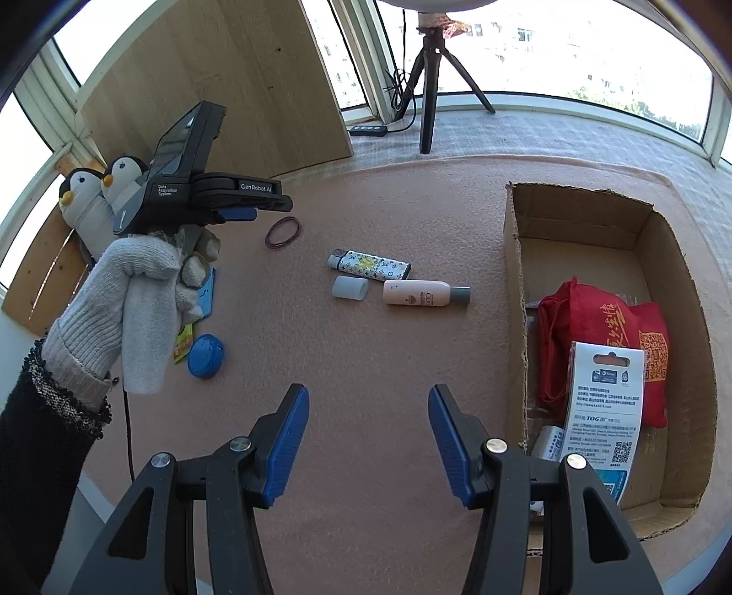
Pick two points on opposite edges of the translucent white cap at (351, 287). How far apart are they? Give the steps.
Real size ~ 3.2 cm
Edges: (333, 285), (367, 290)
Apparent size = sqrt((367 - 333)**2 + (290 - 285)**2) = 34 px
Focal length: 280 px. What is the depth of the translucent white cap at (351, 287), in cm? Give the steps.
Depth = focal length * real size / apparent size = 280 * 3.2 / 34 = 26.4 cm
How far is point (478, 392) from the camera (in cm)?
19.4
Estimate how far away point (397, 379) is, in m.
0.217
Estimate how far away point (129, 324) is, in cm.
15.4
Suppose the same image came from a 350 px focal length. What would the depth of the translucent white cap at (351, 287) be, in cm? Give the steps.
Depth = focal length * real size / apparent size = 350 * 3.2 / 34 = 32.9 cm
